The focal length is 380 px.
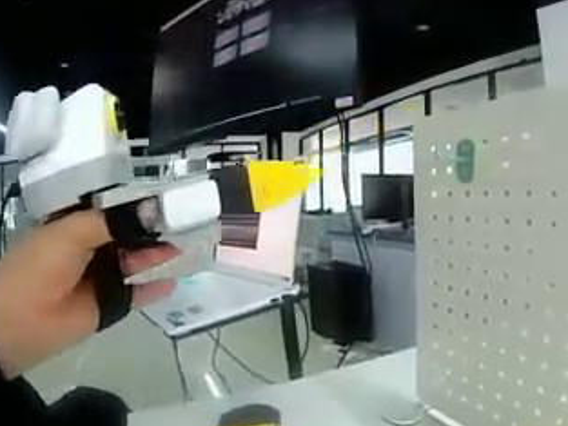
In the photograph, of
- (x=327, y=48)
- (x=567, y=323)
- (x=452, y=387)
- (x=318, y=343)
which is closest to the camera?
(x=567, y=323)

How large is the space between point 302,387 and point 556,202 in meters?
0.450

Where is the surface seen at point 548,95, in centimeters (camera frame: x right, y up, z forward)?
(20.8, 10.5, 25.0)

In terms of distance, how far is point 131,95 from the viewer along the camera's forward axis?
4.734 meters

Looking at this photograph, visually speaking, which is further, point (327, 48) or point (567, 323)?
point (327, 48)

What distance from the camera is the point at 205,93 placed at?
775 mm

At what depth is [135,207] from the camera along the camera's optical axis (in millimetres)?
197

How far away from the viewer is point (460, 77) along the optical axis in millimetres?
3897

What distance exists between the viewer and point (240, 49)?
70.5 cm

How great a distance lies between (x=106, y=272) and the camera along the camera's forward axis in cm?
23.4

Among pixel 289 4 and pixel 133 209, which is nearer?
pixel 133 209

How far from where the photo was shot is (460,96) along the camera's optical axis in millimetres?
3991

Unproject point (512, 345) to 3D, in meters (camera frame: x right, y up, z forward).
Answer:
(0.209, -0.124, 0.295)

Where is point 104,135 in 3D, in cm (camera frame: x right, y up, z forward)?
(-10.3, 4.4, 19.7)

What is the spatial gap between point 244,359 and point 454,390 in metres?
2.327

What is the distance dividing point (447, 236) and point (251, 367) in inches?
88.52

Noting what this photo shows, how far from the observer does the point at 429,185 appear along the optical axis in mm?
405

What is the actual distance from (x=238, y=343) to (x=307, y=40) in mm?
2593

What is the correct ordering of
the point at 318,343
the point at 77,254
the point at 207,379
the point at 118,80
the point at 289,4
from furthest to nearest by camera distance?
the point at 118,80 > the point at 318,343 > the point at 207,379 > the point at 289,4 > the point at 77,254

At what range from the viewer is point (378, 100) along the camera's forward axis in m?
5.147

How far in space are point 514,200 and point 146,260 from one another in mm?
301

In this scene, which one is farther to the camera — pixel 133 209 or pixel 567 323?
pixel 567 323

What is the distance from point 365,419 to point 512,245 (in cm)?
29.1
